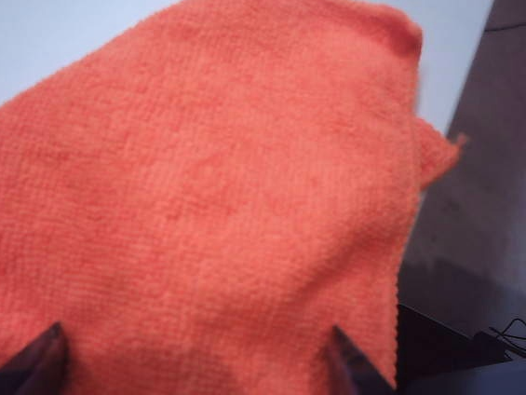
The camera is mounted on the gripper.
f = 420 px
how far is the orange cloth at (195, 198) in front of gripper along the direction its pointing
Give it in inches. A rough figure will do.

1

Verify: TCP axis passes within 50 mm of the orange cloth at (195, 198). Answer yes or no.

Yes

